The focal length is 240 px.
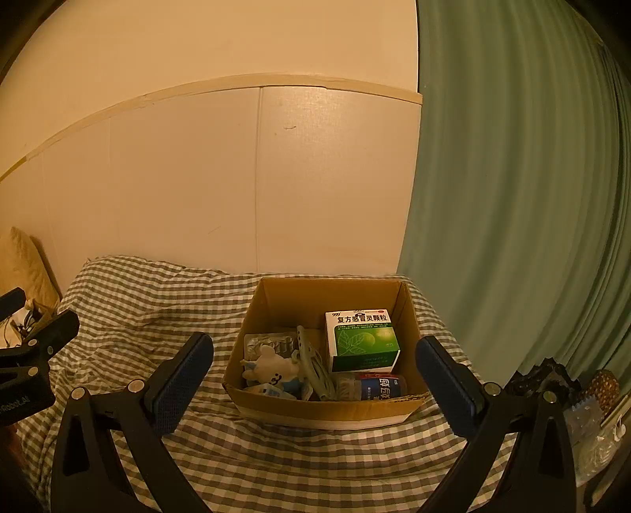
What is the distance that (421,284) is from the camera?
0.605 meters

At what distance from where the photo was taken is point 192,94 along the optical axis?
0.349 m

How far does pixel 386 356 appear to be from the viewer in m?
0.274

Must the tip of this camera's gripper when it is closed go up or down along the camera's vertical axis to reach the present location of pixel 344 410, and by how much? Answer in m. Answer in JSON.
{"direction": "down", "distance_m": 0.103}

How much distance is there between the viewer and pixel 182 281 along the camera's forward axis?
0.461 metres

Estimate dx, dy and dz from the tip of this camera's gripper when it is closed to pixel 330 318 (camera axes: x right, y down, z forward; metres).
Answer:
(0.021, 0.035, 0.183)

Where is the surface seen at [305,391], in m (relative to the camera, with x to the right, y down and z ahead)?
(-0.009, 0.135, 0.234)

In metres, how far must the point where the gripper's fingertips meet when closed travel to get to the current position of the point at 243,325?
0.171

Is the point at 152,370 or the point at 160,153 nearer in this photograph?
the point at 152,370

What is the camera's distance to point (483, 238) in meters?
0.591

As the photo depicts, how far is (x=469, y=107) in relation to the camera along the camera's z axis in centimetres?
42.8

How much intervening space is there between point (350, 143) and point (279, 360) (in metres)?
0.387

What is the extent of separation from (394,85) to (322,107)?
15.8cm

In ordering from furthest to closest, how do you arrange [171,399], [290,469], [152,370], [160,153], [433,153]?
[433,153], [160,153], [152,370], [290,469], [171,399]

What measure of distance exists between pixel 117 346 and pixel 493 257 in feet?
3.231

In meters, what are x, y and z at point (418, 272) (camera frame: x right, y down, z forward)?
(0.268, 0.020, 0.579)

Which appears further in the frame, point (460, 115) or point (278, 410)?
point (460, 115)

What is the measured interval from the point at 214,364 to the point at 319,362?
18.7 cm

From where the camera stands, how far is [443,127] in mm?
429

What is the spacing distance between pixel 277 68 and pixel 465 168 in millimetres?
499

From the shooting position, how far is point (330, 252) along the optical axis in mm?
512

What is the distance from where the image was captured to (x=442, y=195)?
19.75 inches

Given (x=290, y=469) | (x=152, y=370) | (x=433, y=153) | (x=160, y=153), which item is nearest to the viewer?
(x=290, y=469)

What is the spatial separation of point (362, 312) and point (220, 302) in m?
0.265

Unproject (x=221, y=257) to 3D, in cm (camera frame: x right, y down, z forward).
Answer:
(-20.1, -1.5, 50.7)

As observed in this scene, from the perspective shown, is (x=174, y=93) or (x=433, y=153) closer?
(x=174, y=93)

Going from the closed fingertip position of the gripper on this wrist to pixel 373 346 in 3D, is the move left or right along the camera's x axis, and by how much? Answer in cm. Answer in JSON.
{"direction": "right", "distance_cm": 7.2}
